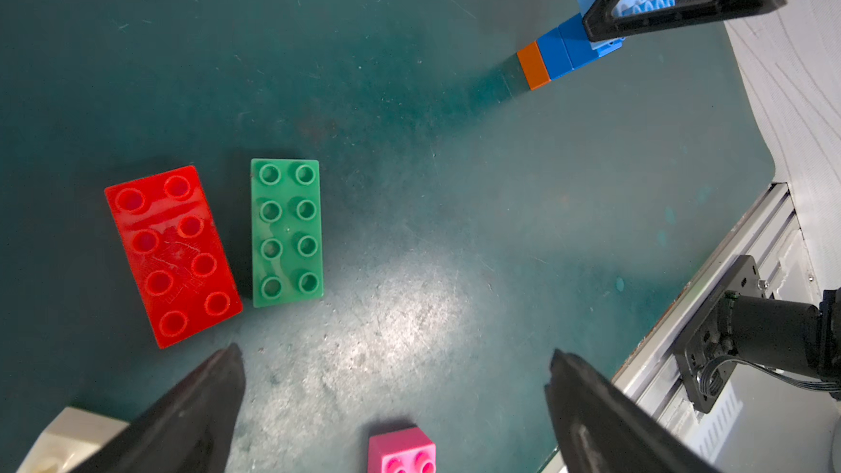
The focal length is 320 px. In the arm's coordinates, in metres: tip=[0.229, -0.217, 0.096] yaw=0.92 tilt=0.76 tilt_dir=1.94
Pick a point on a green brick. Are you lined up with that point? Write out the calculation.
Green brick: at (287, 232)
Going straight down, the gripper lands at: (325, 317)
Gap right in the picture ≈ -0.024 m
Gap up in the picture ≈ 0.040 m
Picture right, in the arm's axes = (cos(yaw), sin(yaw)) = (cos(0.92), sin(0.92)) = (0.606, 0.796)
Picture up, in the arm's axes = (-sin(yaw), cos(yaw)) = (-0.796, 0.606)
Move = gap right × picture right + gap up × picture up = -0.024 × (0.606, 0.796) + 0.040 × (-0.796, 0.606) = (-0.046, 0.005) m
Goal = tip + move = (0.229, -0.217) + (-0.046, 0.005) = (0.183, -0.212) m
Distance to move = √((-0.046)² + 0.005²) = 0.046 m
Lined up (within 0.02 m)? 0.046 ≥ 0.02, so no
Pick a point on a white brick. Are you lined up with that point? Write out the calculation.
White brick: at (68, 447)
Going straight down, the gripper lands at: (325, 317)
Gap right in the picture ≈ -0.094 m
Gap up in the picture ≈ -0.030 m
Picture right, in the arm's axes = (cos(yaw), sin(yaw)) = (cos(0.92), sin(0.92)) = (0.606, 0.796)
Picture up, in the arm's axes = (-sin(yaw), cos(yaw)) = (-0.796, 0.606)
Move = gap right × picture right + gap up × picture up = -0.094 × (0.606, 0.796) + (-0.030) × (-0.796, 0.606) = (-0.033, -0.093) m
Goal = tip + move = (0.229, -0.217) + (-0.033, -0.093) = (0.196, -0.310) m
Distance to move = √((-0.033)² + (-0.093)²) = 0.099 m
Lined up (within 0.02 m)? 0.099 ≥ 0.02, so no
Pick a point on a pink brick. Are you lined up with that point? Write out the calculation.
Pink brick: at (401, 455)
Going straight down, the gripper lands at: (325, 317)
Gap right in the picture ≈ 0.035 m
Gap up in the picture ≈ -0.063 m
Picture right, in the arm's axes = (cos(yaw), sin(yaw)) = (cos(0.92), sin(0.92)) = (0.606, 0.796)
Picture up, in the arm's axes = (-sin(yaw), cos(yaw)) = (-0.796, 0.606)
Move = gap right × picture right + gap up × picture up = 0.035 × (0.606, 0.796) + (-0.063) × (-0.796, 0.606) = (0.071, -0.010) m
Goal = tip + move = (0.229, -0.217) + (0.071, -0.010) = (0.300, -0.227) m
Distance to move = √(0.071² + (-0.010)²) = 0.072 m
Lined up (within 0.02 m)? 0.072 ≥ 0.02, so no
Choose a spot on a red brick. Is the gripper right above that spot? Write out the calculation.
Red brick: at (172, 255)
Going straight down, the gripper lands at: (325, 317)
Gap right in the picture ≈ -0.068 m
Gap up in the picture ≈ 0.032 m
Picture right, in the arm's axes = (cos(yaw), sin(yaw)) = (cos(0.92), sin(0.92)) = (0.606, 0.796)
Picture up, in the arm's axes = (-sin(yaw), cos(yaw)) = (-0.796, 0.606)
Move = gap right × picture right + gap up × picture up = -0.068 × (0.606, 0.796) + 0.032 × (-0.796, 0.606) = (-0.067, -0.035) m
Goal = tip + move = (0.229, -0.217) + (-0.067, -0.035) = (0.162, -0.252) m
Distance to move = √((-0.067)² + (-0.035)²) = 0.076 m
Lined up (within 0.02 m)? 0.076 ≥ 0.02, so no
